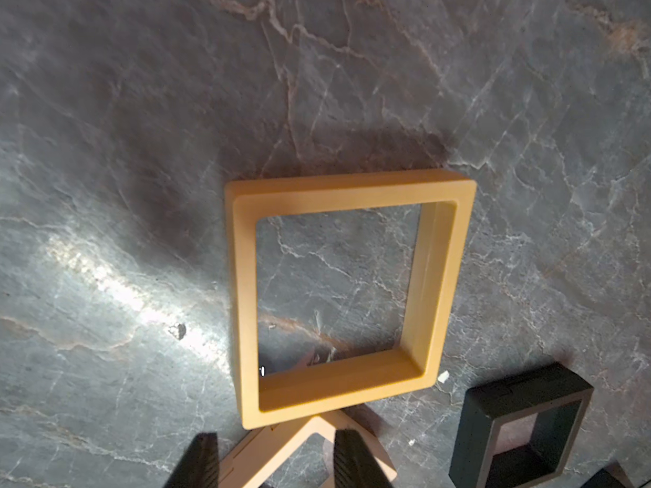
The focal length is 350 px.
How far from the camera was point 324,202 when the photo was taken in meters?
0.116

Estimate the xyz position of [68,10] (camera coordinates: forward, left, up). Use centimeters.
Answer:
(8.7, 7.0, 5.9)

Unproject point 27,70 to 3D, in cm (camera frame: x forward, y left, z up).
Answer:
(8.8, 8.3, 4.5)

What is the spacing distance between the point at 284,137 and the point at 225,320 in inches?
2.78

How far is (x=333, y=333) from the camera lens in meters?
0.163

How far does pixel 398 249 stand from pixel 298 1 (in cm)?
9.7

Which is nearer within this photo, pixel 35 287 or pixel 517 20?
pixel 35 287

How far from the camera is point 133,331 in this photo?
0.409 feet

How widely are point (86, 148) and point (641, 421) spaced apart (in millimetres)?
408

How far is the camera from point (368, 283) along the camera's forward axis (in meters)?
0.160

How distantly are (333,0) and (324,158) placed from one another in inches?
1.83

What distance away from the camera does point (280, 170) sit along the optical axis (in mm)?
126

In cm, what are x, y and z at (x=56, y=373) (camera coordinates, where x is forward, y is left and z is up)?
(11.9, 10.1, -4.5)

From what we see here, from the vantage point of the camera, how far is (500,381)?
0.221m

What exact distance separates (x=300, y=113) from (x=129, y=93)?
55mm

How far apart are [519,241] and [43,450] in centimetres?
22.8

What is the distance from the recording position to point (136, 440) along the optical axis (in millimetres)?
142

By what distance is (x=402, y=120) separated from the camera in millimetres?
139

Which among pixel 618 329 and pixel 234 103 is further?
pixel 618 329

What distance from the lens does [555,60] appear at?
157mm

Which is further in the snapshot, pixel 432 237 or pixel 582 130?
pixel 582 130

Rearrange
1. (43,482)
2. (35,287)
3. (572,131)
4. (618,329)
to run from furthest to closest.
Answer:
1. (618,329)
2. (572,131)
3. (43,482)
4. (35,287)

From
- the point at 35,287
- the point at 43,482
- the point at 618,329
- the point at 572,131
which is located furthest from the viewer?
the point at 618,329
